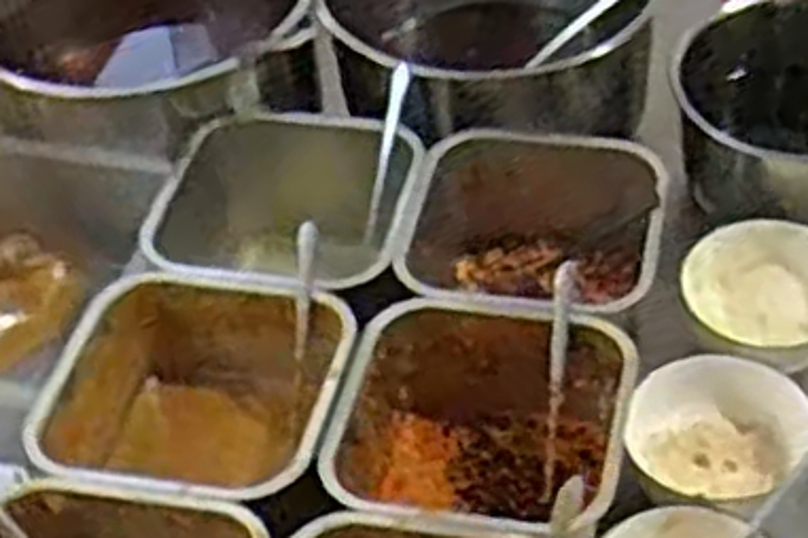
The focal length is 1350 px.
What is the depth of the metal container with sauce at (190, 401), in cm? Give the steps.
Endpoints: (59, 364), (329, 406)
Physical span ≈ 16.2 cm
Span in pixels = √((329 − 59)² + (406 − 364)²) = 273 px
Distance = focal length × physical span / span in pixels = 1350 × 16.2 / 273 = 80.1 cm
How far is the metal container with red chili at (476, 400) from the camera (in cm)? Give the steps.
Endpoints: (332, 414), (625, 414)
Physical span ≈ 16.9 cm
Span in pixels = 625 − 332 = 293 px
Distance = focal length × physical span / span in pixels = 1350 × 16.9 / 293 = 77.9 cm
